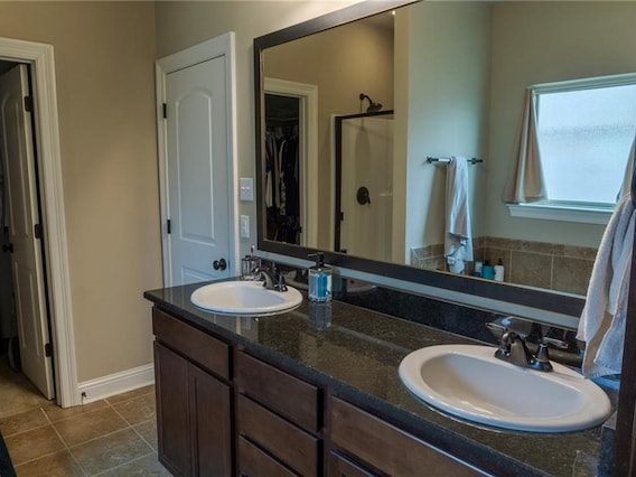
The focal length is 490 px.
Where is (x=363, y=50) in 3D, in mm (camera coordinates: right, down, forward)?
(174, -717, 1863)

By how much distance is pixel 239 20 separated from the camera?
2418 millimetres

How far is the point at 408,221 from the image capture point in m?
1.77

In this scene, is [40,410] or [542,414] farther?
[40,410]

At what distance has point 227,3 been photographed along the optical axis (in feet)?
8.11

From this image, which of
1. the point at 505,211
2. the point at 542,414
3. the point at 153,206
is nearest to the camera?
the point at 542,414

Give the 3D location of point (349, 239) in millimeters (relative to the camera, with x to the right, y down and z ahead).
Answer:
(132, 2, 2010)

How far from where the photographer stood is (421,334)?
62.9 inches

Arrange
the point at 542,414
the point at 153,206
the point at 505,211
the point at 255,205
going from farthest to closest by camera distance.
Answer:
1. the point at 153,206
2. the point at 255,205
3. the point at 505,211
4. the point at 542,414

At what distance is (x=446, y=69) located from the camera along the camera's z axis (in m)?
1.62

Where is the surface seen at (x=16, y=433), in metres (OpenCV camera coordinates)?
(-1.62, 1.05, 2.64)

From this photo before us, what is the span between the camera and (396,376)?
1260 mm

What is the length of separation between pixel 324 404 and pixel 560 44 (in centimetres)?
120

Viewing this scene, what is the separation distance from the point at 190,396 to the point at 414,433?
1108 mm

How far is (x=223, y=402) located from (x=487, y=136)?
1265mm

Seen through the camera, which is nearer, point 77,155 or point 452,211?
point 452,211

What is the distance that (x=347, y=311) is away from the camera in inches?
73.1

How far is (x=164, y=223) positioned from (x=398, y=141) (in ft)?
6.21

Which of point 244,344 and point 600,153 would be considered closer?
point 600,153

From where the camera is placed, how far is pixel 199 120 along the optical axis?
9.01ft

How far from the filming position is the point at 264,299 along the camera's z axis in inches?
83.7

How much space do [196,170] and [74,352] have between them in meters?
1.31

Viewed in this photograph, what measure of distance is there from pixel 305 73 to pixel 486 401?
1.52 m
